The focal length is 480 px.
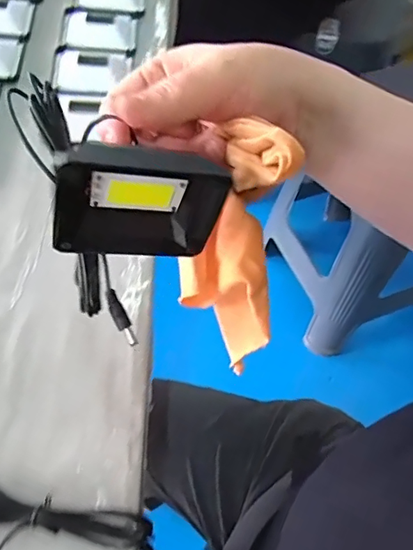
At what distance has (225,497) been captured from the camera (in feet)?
1.518

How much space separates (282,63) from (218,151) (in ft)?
0.186

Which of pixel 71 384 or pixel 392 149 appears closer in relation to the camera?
pixel 392 149

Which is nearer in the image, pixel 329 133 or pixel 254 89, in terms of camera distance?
pixel 254 89

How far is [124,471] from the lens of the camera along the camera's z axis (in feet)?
1.011

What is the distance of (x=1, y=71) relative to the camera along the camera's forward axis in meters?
0.509

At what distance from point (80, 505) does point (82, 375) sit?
0.308ft

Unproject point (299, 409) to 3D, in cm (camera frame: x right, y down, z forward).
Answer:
(10.1, 14.6, 50.7)

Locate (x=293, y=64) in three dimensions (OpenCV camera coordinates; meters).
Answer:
(0.046, -0.110, 0.275)

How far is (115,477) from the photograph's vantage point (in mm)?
304

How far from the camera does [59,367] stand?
0.352 m

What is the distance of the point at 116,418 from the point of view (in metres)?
0.332

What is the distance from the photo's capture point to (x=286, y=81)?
0.892 ft

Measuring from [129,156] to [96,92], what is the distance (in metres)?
0.329

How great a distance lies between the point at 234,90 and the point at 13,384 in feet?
0.804

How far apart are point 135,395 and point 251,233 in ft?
0.494

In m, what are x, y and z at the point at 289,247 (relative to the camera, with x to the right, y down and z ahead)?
(0.197, -0.060, 1.166)

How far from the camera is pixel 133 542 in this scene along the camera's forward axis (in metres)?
0.284

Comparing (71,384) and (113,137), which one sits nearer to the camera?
(113,137)

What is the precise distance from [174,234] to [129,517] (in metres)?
0.180

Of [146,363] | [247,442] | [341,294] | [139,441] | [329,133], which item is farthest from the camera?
[341,294]

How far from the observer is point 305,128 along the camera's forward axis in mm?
289

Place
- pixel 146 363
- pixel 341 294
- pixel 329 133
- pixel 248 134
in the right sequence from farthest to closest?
pixel 341 294 > pixel 146 363 > pixel 329 133 > pixel 248 134
